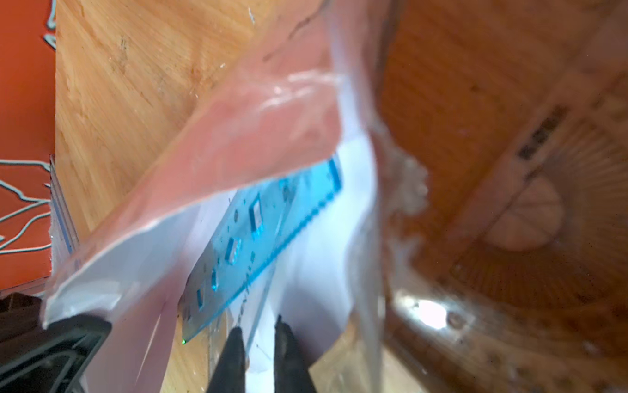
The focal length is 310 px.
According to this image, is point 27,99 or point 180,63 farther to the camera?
point 27,99

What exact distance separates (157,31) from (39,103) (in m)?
0.387

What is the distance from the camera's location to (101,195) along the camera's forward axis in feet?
0.903

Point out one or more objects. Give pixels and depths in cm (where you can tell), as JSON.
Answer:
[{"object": "flat translucent blue ruler", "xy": [259, 232], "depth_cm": 10.5}, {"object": "clear half-round protractor", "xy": [547, 208]}]

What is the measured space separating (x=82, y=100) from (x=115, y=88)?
10.7 cm

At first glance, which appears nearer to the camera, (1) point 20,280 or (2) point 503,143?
(2) point 503,143

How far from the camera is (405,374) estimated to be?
101 millimetres

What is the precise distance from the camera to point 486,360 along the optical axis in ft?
0.286

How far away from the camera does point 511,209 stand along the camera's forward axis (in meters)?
0.078

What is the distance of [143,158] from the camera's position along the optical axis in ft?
0.652

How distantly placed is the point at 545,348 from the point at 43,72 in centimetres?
55.5

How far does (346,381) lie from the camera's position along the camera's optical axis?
116 mm

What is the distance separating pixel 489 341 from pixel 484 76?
5.8 centimetres

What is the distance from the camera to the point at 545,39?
6.8 cm

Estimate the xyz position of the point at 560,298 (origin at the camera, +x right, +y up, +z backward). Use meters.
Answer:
(0.049, -0.019, -0.076)

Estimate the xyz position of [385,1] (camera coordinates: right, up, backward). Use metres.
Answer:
(0.019, 0.049, -0.084)

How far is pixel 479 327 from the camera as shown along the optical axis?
0.086m

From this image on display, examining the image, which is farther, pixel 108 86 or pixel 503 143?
pixel 108 86
